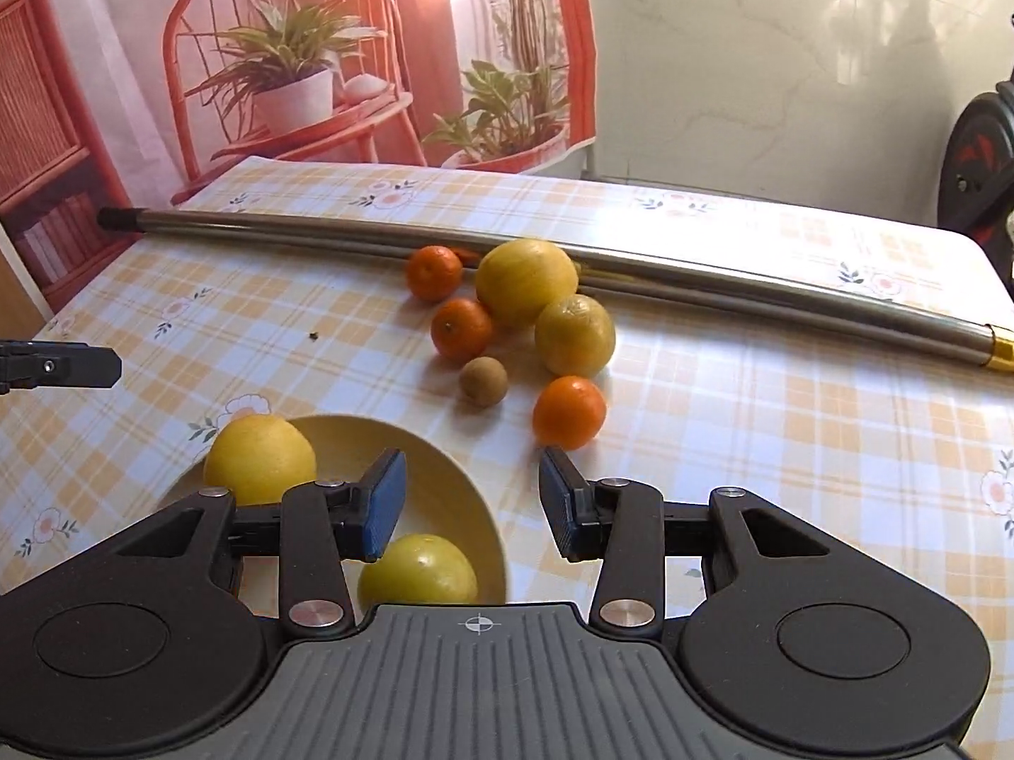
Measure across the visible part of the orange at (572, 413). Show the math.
Physical size: about 3.5 cm
Edges: (535, 404), (603, 422)
Size in the image = sqrt((603 - 535)^2 + (422 - 404)^2) = 70 px
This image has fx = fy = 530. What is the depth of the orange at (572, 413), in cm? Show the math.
Depth = focal length * physical size / size in the image = 530 * 3.5 / 70 = 26.5 cm
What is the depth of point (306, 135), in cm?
81.4
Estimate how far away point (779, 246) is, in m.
0.369
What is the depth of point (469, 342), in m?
0.310
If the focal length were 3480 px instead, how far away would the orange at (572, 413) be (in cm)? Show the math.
Depth = focal length * physical size / size in the image = 3480 * 3.5 / 70 = 174.0 cm
